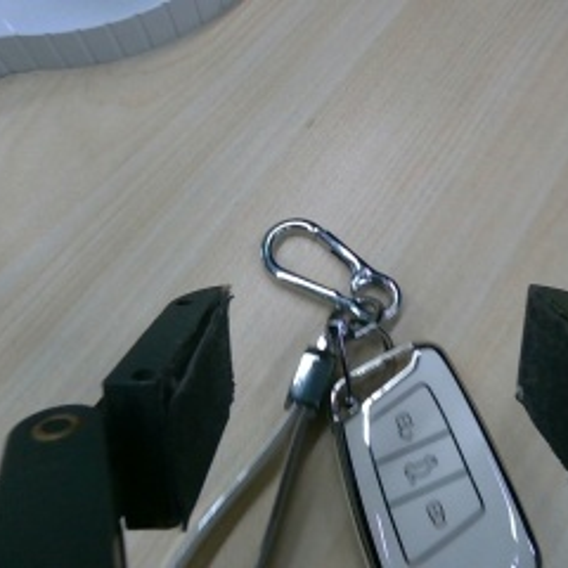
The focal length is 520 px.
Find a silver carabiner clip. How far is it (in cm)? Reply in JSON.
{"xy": [368, 311], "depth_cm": 15.3}
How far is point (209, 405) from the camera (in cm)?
8.7
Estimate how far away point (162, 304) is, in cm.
15.7
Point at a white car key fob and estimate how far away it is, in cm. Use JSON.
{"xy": [439, 517], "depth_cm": 12.5}
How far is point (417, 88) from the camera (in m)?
0.18
